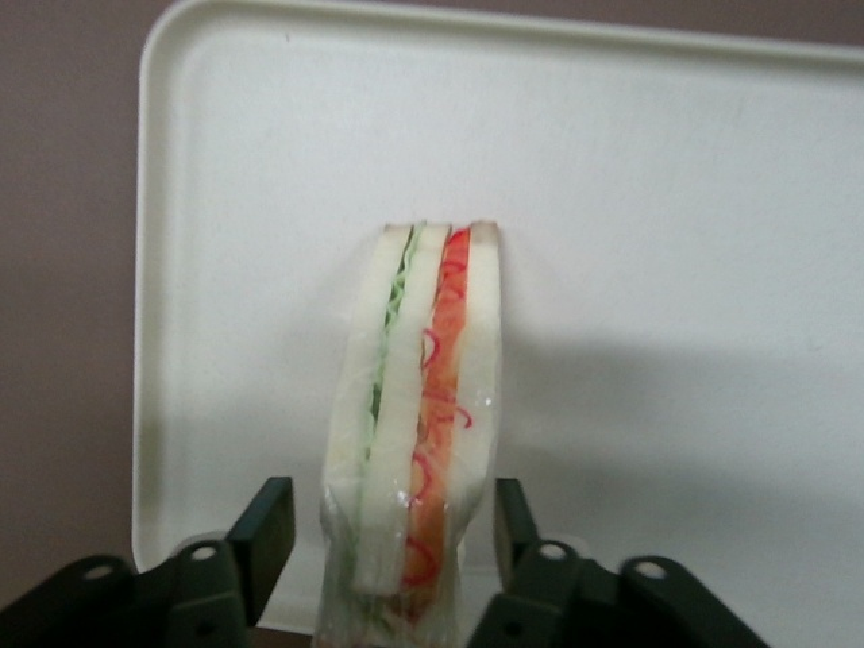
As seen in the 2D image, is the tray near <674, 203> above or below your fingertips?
Above.
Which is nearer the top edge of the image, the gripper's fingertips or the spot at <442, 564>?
The gripper's fingertips.
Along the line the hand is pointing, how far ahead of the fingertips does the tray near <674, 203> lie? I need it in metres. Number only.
0.059
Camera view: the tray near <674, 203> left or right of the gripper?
right
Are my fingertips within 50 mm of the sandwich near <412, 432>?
Yes.
